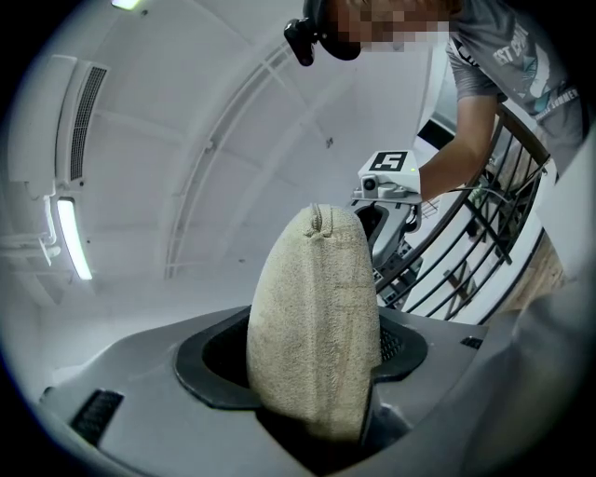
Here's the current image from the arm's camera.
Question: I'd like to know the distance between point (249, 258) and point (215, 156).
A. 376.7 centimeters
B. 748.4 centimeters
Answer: A.

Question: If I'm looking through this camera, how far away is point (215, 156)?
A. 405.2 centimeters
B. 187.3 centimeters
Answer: B.

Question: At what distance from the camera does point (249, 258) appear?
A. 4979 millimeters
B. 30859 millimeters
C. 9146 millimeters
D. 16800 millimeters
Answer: A.

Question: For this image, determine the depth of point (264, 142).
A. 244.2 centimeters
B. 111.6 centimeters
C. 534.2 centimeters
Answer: A.

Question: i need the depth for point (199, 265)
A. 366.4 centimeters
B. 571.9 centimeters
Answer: A.

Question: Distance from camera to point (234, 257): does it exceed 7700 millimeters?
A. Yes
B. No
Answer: B.

